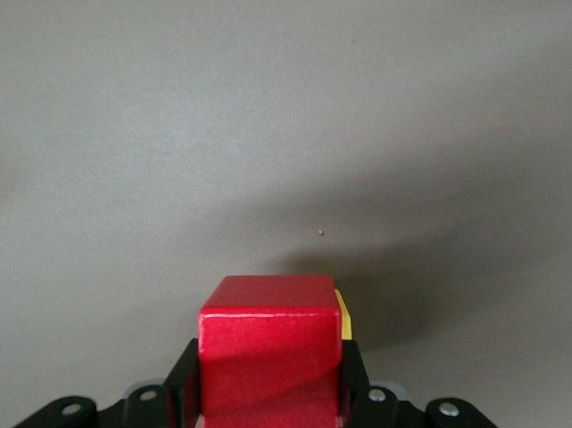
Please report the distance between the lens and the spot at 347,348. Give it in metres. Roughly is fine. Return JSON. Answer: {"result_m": 0.15}
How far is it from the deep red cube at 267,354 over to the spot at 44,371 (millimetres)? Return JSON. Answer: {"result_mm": 220}
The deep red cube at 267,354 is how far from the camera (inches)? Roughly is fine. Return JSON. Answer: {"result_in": 5}
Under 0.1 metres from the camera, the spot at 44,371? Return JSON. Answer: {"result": false}
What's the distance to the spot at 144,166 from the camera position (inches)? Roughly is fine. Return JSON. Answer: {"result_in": 10}
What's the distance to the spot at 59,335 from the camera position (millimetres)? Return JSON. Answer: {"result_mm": 271}
